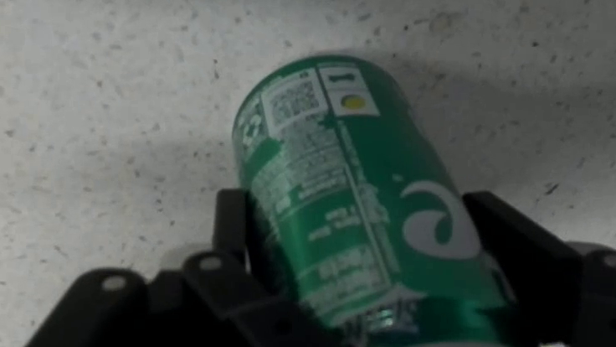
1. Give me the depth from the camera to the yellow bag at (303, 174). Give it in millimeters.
Not in view.
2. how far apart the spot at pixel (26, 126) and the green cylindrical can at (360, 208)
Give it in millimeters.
107
